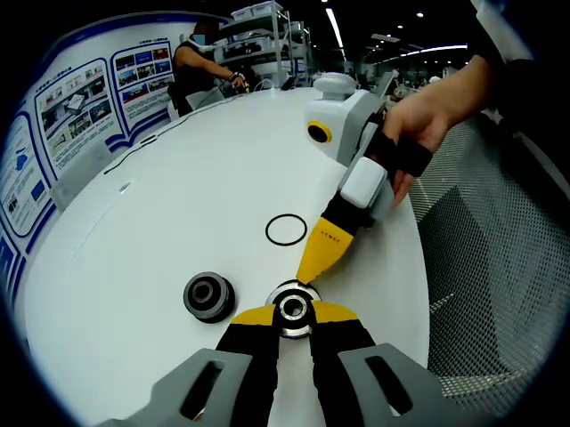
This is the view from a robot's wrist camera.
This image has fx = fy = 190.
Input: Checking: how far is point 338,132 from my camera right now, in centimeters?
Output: 15.4 centimeters, roughly.
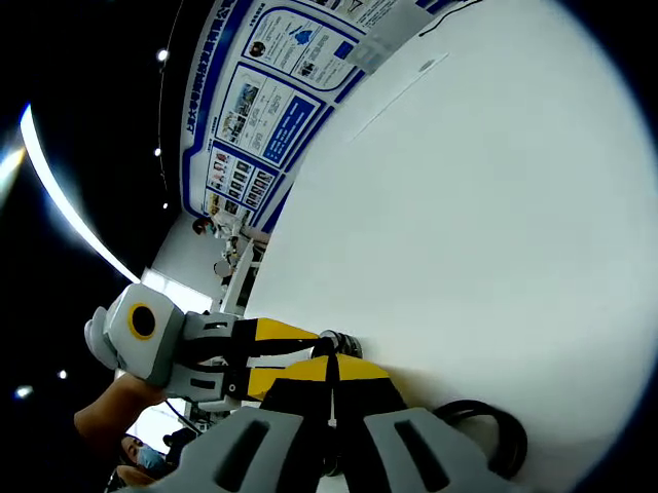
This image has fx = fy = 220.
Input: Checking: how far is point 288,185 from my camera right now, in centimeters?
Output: 293.6 centimeters, roughly.
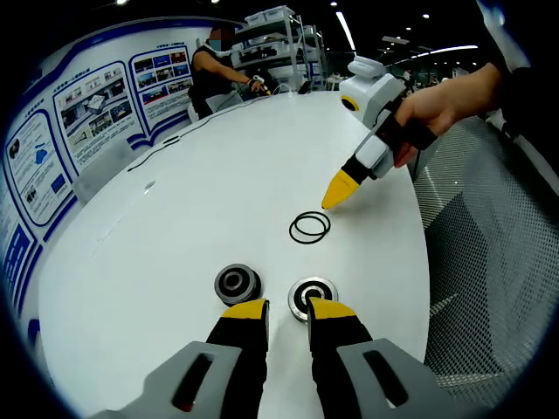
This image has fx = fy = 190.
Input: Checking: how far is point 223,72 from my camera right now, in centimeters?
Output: 108.8 centimeters, roughly.
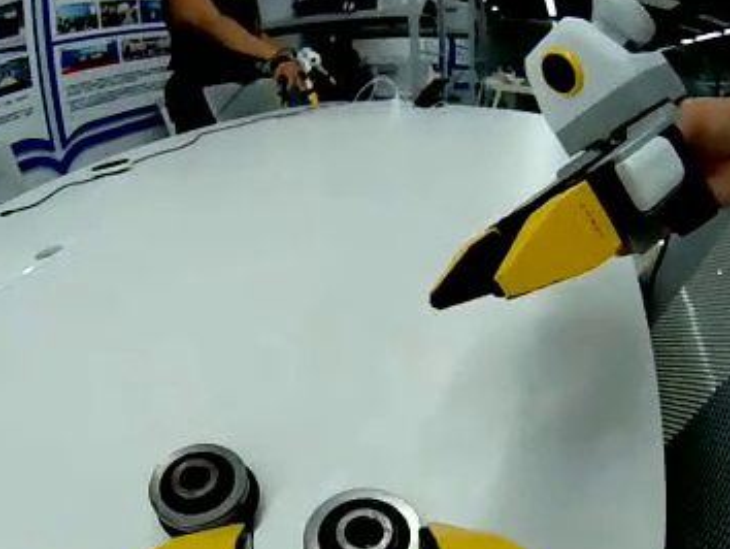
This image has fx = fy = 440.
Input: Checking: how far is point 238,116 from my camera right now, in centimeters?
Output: 155.3 centimeters, roughly.
